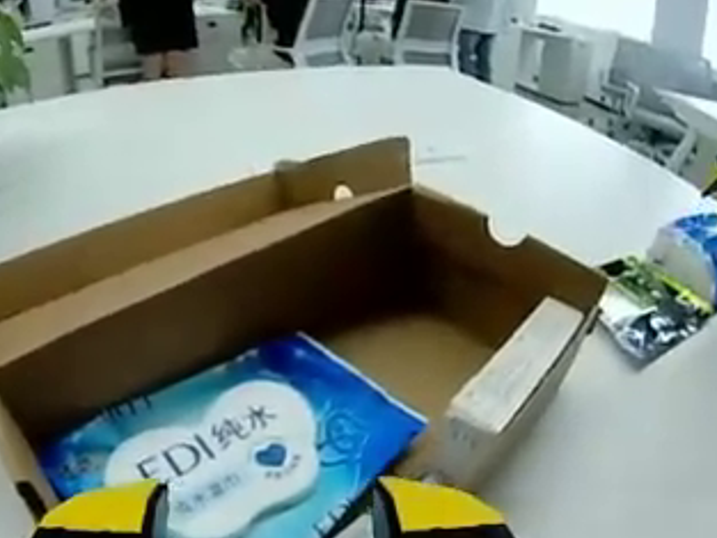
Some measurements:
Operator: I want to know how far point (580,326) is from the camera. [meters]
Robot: About 0.256 m
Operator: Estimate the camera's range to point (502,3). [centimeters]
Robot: About 349.2 cm
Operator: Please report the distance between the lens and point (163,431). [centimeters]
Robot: About 21.6 cm
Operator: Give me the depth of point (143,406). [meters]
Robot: About 0.222 m
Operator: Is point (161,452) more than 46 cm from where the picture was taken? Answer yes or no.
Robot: No
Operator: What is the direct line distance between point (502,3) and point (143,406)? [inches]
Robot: About 165.5 in
